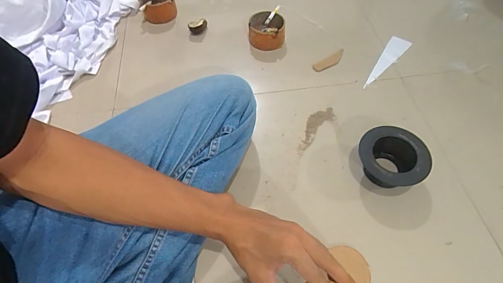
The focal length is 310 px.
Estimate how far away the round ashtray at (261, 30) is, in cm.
72.4
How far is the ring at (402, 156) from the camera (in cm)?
51.2
